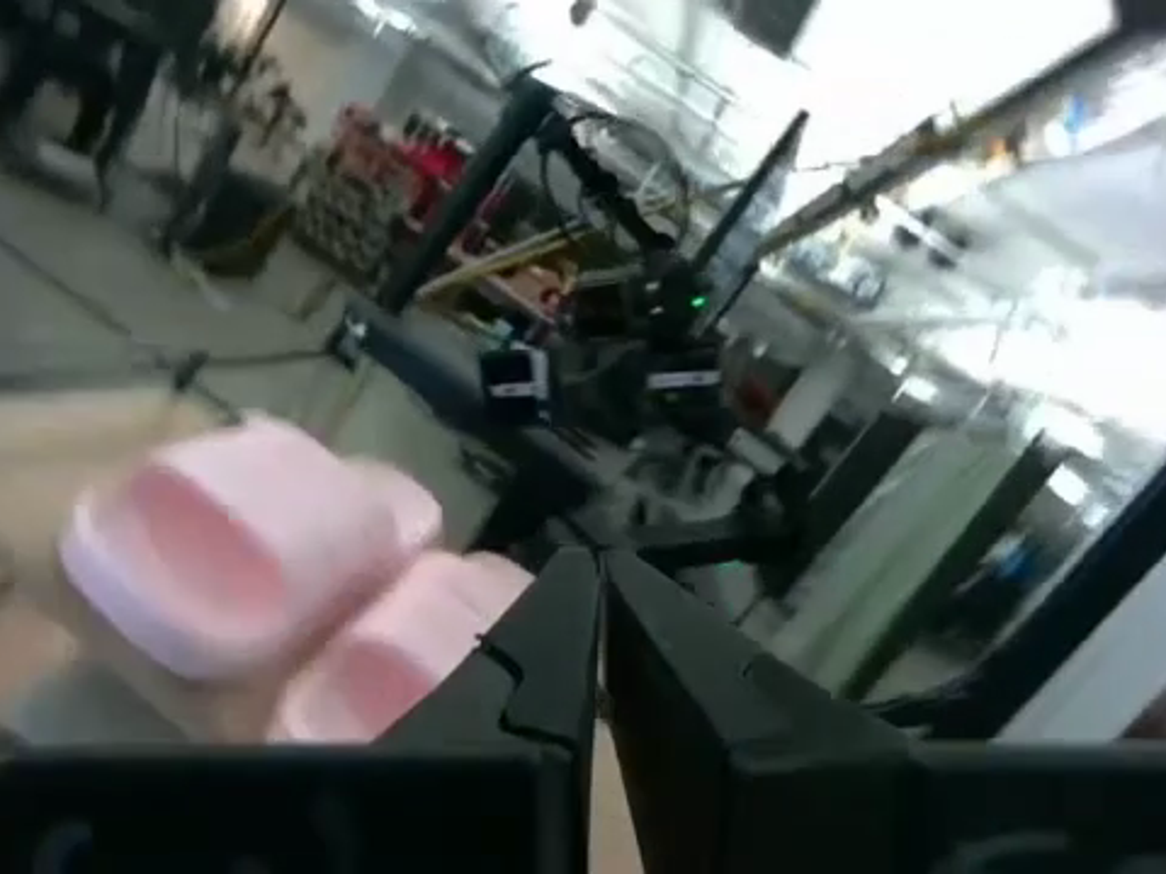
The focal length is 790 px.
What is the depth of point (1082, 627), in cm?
58.0
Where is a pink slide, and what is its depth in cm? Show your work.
Position in the image: (236, 547)
Edges: (158, 455), (333, 630)
Apparent size = sqrt((333 - 158)^2 + (630 - 455)^2) = 247 px
Physical size ≈ 12.1 cm
Distance from the camera = focal length * physical size / apparent size = 790 * 12.1 / 247 = 38.7 cm
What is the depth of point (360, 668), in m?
0.342
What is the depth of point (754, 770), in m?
0.054
